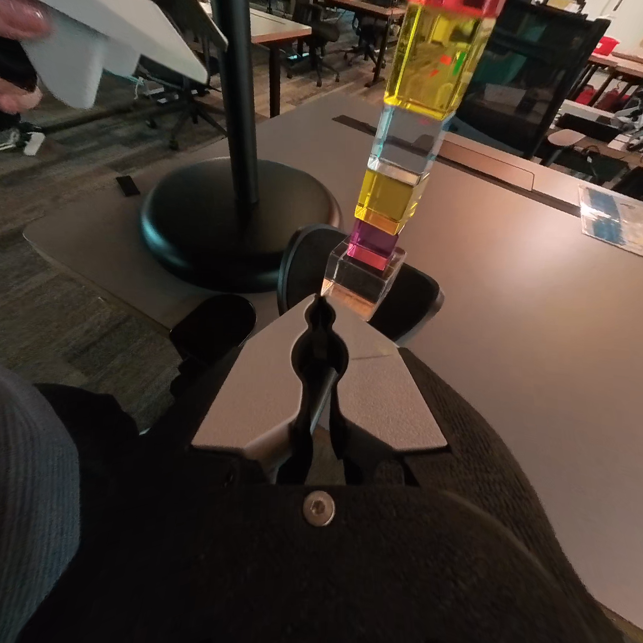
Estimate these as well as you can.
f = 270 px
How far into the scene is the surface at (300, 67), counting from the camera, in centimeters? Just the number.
361.7
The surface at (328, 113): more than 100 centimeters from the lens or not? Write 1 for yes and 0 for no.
0
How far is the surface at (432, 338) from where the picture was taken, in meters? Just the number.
0.285
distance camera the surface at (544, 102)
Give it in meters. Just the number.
0.986
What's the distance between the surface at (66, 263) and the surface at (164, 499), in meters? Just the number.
0.335
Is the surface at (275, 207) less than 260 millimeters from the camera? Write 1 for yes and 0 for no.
0
